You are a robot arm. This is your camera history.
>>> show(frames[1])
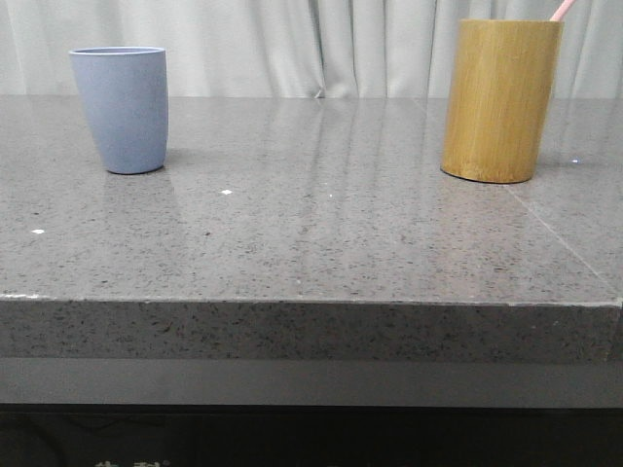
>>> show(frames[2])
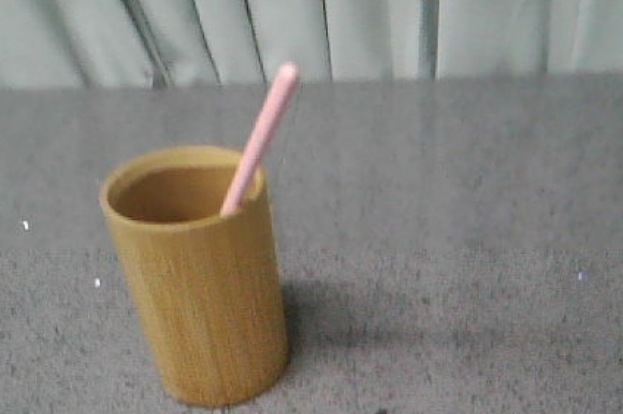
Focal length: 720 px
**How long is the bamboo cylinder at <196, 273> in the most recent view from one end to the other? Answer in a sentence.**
The estimate for the length of the bamboo cylinder at <196, 273> in the most recent view is 14.5 centimetres.

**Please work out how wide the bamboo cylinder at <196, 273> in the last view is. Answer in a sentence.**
The estimated width of the bamboo cylinder at <196, 273> in the last view is 7.8 centimetres.

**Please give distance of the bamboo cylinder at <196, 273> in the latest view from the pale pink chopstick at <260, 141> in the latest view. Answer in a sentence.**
The segment joining the bamboo cylinder at <196, 273> in the latest view and the pale pink chopstick at <260, 141> in the latest view has a length of 7.9 centimetres.

